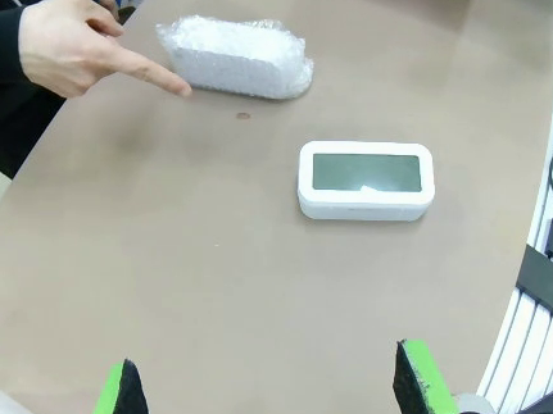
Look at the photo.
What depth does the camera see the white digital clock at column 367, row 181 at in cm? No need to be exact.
44
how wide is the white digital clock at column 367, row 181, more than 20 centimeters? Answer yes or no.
No
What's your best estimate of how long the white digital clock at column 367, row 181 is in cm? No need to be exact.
14
